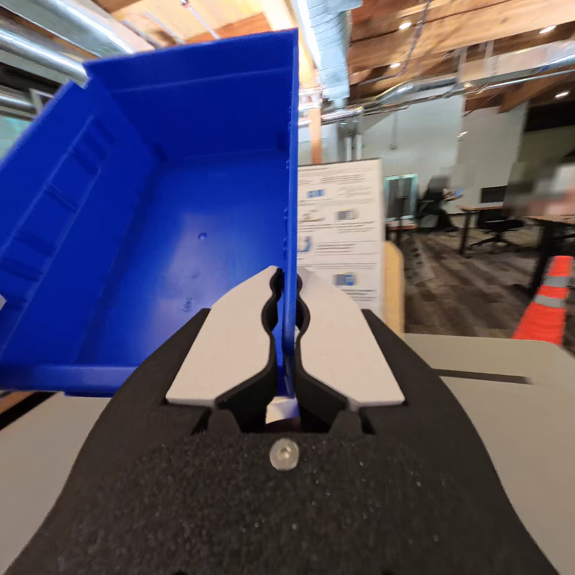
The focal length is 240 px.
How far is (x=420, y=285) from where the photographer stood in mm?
2920

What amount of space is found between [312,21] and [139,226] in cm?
306.4

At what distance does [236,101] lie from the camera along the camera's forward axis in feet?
0.83

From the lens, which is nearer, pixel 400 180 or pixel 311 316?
pixel 311 316

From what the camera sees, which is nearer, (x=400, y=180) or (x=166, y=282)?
(x=166, y=282)

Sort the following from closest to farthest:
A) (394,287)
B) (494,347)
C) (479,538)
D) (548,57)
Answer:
(479,538), (394,287), (494,347), (548,57)

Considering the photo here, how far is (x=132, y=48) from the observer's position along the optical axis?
276.1 cm

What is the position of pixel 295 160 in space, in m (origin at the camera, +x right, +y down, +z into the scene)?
(0.005, -0.076, 0.145)

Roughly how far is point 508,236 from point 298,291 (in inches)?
236.44

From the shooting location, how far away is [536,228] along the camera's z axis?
464.4 centimetres

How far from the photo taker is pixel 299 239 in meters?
0.53

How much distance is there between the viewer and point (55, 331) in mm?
192

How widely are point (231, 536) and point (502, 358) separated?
768 millimetres

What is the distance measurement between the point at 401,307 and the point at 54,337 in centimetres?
48.7

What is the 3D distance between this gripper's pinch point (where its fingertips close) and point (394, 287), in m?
0.39

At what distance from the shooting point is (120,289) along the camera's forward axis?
0.763 ft

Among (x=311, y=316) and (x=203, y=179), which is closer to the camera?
(x=311, y=316)

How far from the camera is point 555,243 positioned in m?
2.15

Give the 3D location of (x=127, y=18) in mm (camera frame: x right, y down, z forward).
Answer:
(-1906, -3202, 2867)

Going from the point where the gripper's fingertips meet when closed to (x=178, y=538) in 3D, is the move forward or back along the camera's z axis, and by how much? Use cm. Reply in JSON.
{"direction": "back", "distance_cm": 10.4}

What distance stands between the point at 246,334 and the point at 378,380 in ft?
0.14

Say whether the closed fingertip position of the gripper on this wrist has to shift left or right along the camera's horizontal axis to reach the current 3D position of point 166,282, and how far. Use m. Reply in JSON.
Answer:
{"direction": "left", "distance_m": 0.115}

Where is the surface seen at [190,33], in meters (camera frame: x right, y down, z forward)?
(-1.379, -3.587, 3.413)

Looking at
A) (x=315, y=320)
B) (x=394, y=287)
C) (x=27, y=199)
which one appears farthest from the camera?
(x=394, y=287)

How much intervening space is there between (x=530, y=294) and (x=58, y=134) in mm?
3375

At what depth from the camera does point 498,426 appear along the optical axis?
42.6 centimetres

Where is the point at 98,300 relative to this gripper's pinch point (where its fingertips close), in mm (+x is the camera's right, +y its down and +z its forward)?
(-178, 22, 84)
